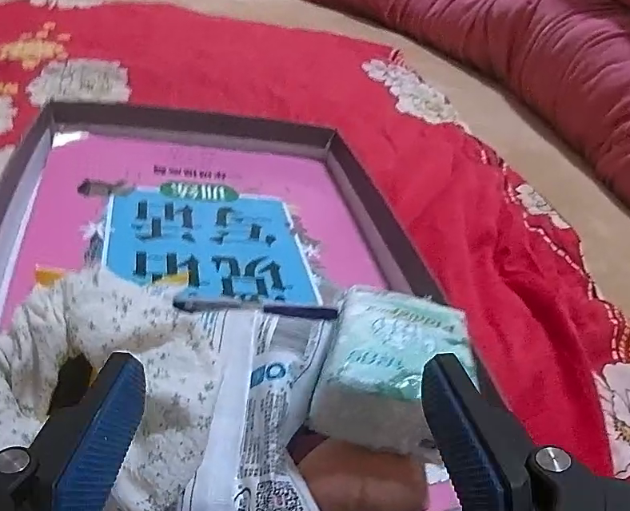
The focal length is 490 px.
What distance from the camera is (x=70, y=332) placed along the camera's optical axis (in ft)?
0.485

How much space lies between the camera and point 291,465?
0.151 m

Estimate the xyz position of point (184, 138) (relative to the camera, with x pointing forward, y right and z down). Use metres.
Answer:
(0.348, -0.096, -0.086)

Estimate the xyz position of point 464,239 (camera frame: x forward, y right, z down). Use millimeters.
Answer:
(337, 105, -11)

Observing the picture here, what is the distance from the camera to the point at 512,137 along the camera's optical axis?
0.612 m

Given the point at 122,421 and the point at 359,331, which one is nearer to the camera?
the point at 122,421

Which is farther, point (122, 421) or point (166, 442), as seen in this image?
point (166, 442)

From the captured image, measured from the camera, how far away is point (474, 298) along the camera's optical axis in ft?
0.958

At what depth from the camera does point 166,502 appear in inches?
4.91

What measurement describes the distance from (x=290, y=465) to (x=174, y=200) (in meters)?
0.196

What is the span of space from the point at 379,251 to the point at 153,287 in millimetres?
139

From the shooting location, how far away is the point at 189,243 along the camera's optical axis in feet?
0.885

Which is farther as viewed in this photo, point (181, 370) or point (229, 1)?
point (229, 1)

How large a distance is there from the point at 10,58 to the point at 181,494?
507 mm

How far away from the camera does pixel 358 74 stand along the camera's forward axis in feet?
2.030

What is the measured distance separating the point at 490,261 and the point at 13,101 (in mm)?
427

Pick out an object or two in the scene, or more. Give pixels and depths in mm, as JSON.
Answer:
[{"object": "tray", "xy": [368, 204], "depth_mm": 325}]

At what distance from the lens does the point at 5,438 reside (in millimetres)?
117
